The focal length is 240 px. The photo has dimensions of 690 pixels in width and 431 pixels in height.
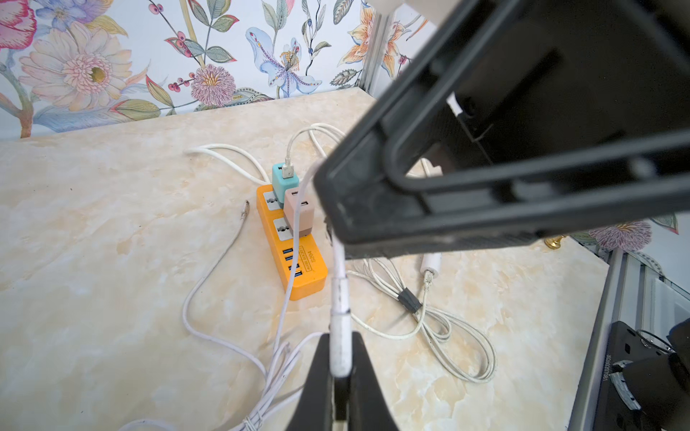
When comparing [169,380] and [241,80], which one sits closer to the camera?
[169,380]

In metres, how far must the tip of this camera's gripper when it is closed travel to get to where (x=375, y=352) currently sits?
0.20

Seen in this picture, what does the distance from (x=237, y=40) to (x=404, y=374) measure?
0.61 m

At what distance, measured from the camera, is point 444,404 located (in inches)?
9.89

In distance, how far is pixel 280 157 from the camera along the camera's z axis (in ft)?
1.50

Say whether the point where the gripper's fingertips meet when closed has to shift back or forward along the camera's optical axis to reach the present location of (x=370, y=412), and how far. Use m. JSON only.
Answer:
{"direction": "back", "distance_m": 0.035}

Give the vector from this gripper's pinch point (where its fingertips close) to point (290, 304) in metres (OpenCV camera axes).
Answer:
(-0.060, 0.054, 0.188)

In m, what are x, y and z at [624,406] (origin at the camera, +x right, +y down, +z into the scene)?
(0.325, 0.211, 0.278)

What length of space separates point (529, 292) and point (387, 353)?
0.845 feet

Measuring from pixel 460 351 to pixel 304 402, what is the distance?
11.63 inches

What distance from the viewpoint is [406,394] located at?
250mm

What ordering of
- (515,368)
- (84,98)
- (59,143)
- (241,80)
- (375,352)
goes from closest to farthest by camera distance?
(375,352), (515,368), (59,143), (84,98), (241,80)

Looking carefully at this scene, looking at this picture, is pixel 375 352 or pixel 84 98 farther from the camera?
pixel 84 98

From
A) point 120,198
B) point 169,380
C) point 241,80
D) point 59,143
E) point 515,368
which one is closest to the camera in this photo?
point 169,380

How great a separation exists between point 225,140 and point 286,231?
0.25 meters

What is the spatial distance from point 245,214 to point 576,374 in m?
0.47

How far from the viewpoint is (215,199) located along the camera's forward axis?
0.36 m

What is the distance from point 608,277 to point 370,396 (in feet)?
1.97

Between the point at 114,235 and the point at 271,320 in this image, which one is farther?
the point at 114,235

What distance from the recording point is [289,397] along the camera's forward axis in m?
0.23

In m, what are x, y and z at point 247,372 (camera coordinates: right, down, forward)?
(-0.091, 0.148, 0.233)

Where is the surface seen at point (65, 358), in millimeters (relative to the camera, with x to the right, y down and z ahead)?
(-244, 123, 213)

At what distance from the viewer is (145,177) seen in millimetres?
360

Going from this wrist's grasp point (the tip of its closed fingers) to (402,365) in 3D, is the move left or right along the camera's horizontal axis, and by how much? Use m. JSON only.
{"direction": "right", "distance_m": 0.067}

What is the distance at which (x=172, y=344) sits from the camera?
0.773 ft

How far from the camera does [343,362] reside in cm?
7.5

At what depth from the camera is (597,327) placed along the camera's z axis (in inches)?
14.04
